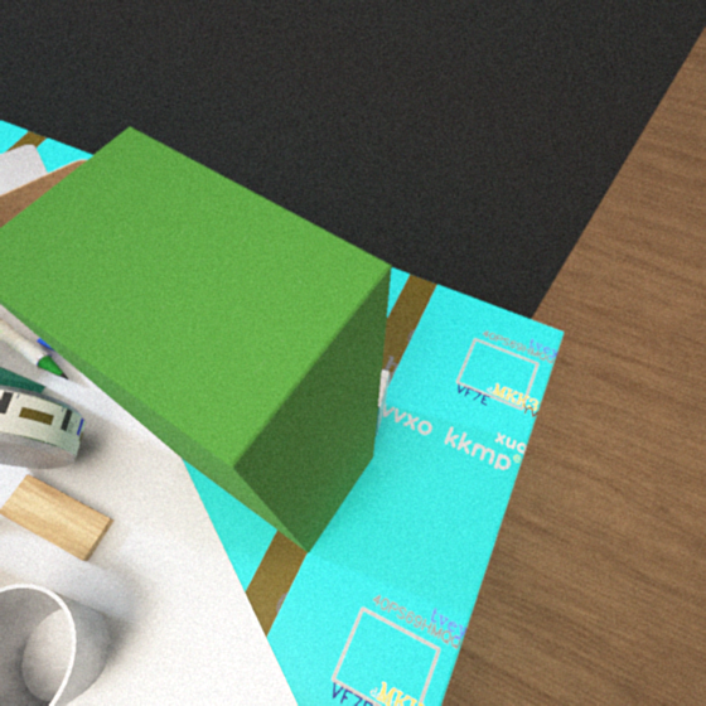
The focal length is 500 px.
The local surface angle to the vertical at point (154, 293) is 90 deg.
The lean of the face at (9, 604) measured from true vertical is 8 deg.
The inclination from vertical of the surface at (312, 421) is 0 deg.
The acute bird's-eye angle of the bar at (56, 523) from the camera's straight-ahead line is 64 deg.
